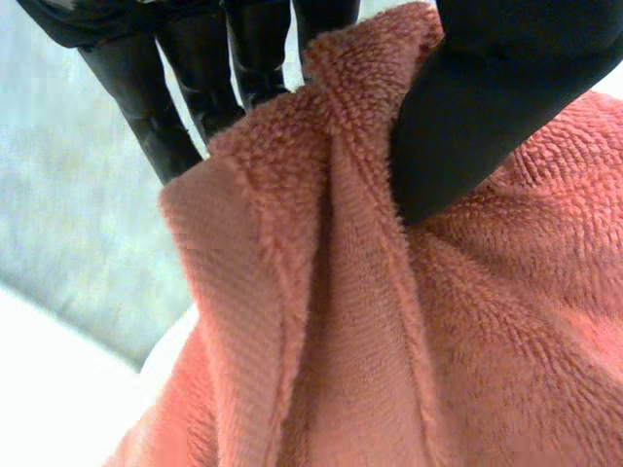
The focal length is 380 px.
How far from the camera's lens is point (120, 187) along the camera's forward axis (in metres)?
0.52

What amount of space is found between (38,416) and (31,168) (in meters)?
0.30

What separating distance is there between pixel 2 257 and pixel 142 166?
210mm

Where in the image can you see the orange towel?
(439, 340)

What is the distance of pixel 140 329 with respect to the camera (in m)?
0.58

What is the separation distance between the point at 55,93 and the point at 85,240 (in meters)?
0.19

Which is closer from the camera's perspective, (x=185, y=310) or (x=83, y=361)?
(x=83, y=361)

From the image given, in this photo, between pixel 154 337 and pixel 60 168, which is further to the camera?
pixel 154 337

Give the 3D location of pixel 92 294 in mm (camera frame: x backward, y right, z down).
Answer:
(-540, -313, 82)

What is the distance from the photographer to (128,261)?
548mm

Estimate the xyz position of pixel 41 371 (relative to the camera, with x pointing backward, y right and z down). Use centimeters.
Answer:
(-41.8, -29.9, 14.8)

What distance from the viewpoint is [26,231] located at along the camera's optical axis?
19.43 inches

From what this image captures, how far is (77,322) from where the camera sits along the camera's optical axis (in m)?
0.54

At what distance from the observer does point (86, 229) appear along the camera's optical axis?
1.703 feet

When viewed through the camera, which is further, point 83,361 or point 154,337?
point 154,337

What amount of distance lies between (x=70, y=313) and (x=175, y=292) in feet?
0.47

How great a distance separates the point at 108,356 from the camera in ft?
1.79

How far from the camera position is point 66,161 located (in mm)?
493
